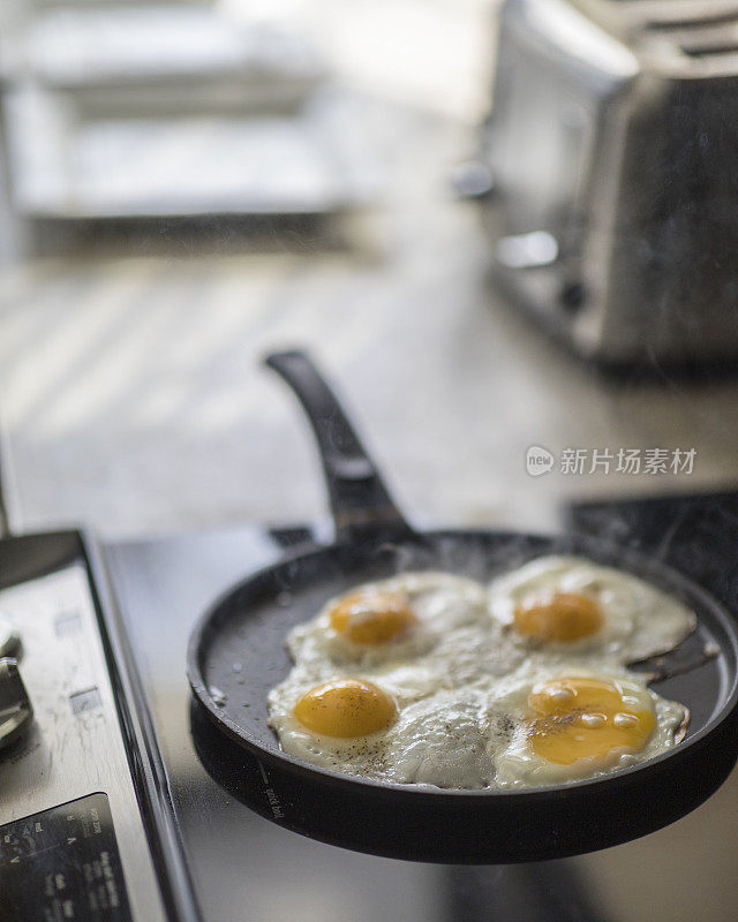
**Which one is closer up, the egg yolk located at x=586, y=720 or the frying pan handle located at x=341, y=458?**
The egg yolk

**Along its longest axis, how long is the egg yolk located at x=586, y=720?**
Roughly 50 mm

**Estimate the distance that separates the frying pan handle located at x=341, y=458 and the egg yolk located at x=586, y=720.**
Roughly 194 mm

